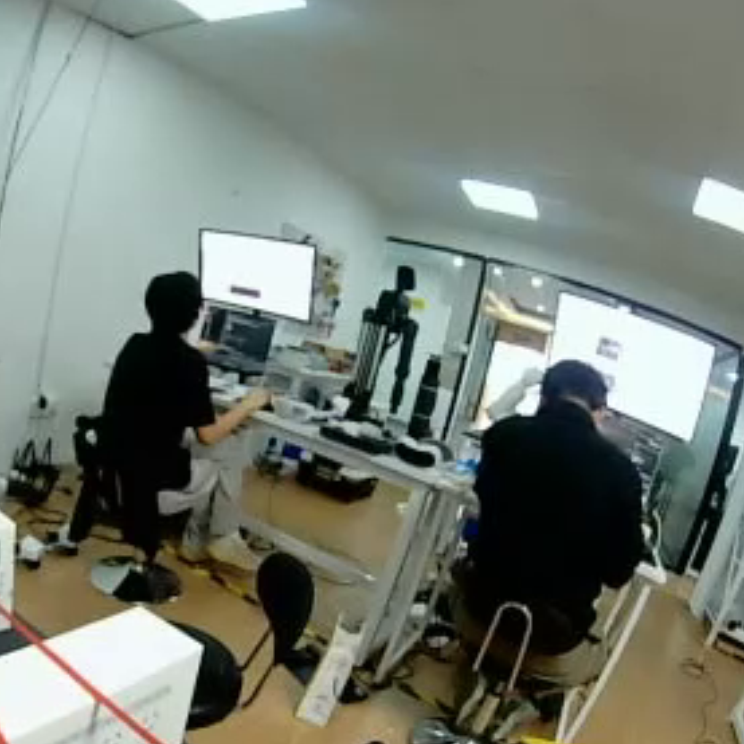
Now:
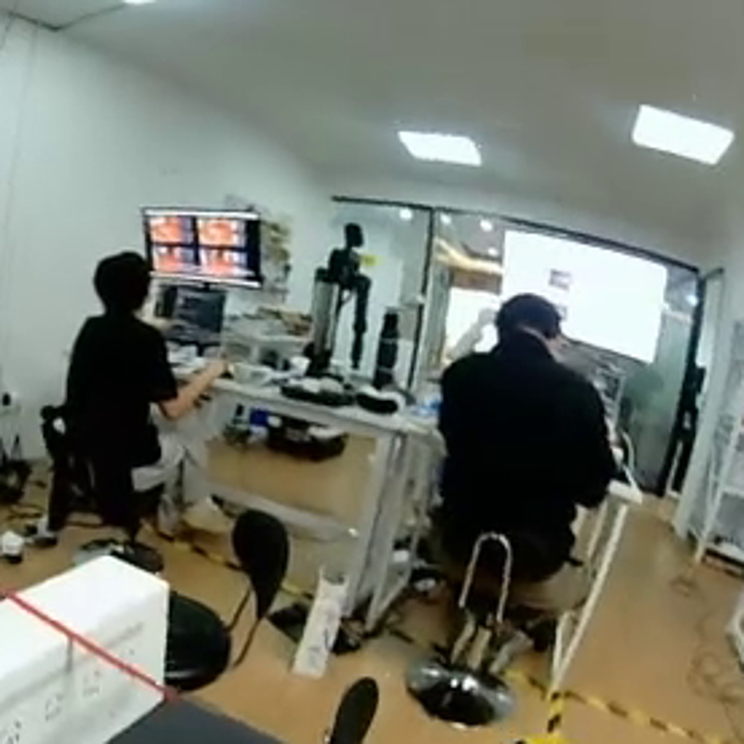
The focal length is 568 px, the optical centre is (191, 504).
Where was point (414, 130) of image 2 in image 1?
[477, 178]
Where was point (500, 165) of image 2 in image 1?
[557, 222]
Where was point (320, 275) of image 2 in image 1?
[369, 315]
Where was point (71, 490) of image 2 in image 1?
[97, 503]
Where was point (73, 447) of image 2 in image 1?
[104, 460]
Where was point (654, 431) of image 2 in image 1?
[681, 507]
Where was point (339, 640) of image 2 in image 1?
[347, 689]
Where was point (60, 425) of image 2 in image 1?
[92, 437]
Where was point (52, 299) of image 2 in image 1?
[100, 308]
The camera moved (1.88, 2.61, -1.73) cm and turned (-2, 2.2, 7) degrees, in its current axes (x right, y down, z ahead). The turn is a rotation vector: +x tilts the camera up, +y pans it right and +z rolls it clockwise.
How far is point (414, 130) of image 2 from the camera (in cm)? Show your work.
Match in image 1: (477, 178)
Lens distortion: too large to triangulate
Estimated depth ≈ 334.9 cm
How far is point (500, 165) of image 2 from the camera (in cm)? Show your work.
Match in image 1: (557, 222)
Lens distortion: too large to triangulate
Estimated depth ≈ 351.8 cm
